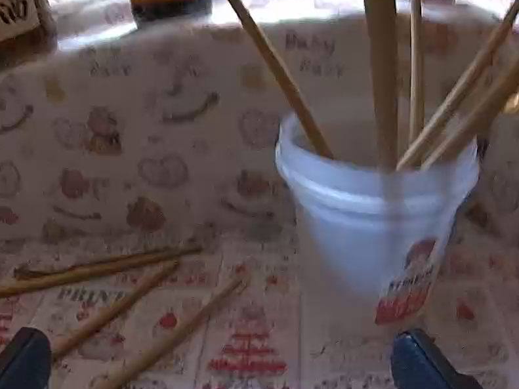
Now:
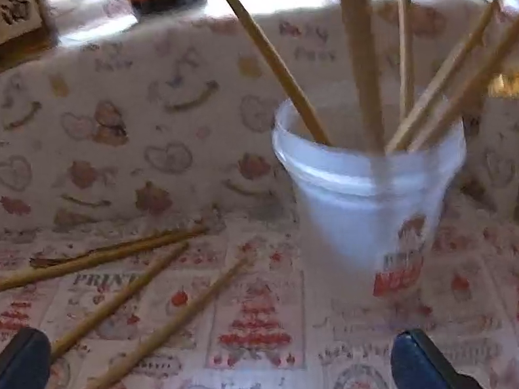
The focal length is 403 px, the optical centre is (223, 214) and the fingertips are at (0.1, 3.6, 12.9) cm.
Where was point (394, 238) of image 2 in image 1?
[400, 262]
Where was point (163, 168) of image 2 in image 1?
[156, 182]
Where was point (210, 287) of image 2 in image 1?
[202, 308]
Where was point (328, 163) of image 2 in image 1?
[334, 179]
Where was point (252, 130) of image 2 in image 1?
[251, 146]
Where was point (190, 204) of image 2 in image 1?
[183, 222]
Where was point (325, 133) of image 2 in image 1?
[330, 149]
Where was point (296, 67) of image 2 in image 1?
[302, 79]
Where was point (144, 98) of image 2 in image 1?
[140, 107]
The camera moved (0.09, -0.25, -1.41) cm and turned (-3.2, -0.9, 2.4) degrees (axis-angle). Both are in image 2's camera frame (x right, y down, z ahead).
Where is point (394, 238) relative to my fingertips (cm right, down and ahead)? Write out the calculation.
Match in image 1: (400, 262)
Lens distortion: too large to triangulate
Depth by eye ≈ 17.9 cm
Right of the camera ≈ 8.1 cm
Down from the camera ≈ 1.1 cm
Offset = (right, down, depth) - fingertips = (8.1, 1.1, 17.9) - (0.1, 3.6, 12.9) = (8.0, -2.5, 5.0) cm
Is that point where the fingertips would close? no
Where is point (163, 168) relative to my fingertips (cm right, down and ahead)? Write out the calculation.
Match in image 1: (156, 182)
Lens distortion: small
With the camera's turn undone = (156, 182) rotated by (3.2, 0.9, -2.4) degrees = (160, 162)
Parallax in y = 162 - 168 = -6 px, too small to triangulate
Depth by eye ≈ 29.7 cm
Right of the camera = (x - centre x) · depth / focal length = (163 - 223) · 29.7 / 403 = -4.4 cm
Down from the camera = (y - centre y) · depth / focal length = (168 - 214) · 29.7 / 403 = -3.4 cm
Offset = (right, down, depth) - fingertips = (-4.4, -3.4, 29.7) - (0.1, 3.6, 12.9) = (-4.5, -7.0, 16.8) cm
Is that point where the fingertips would close? no
